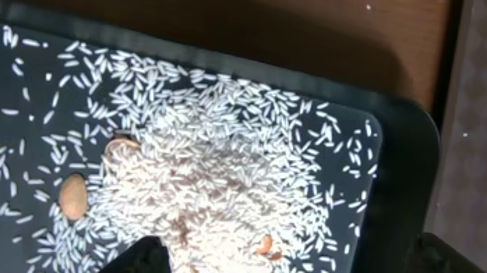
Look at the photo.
* **the black tray @ x=398, y=197 separation from fingertips:** 15.3 cm
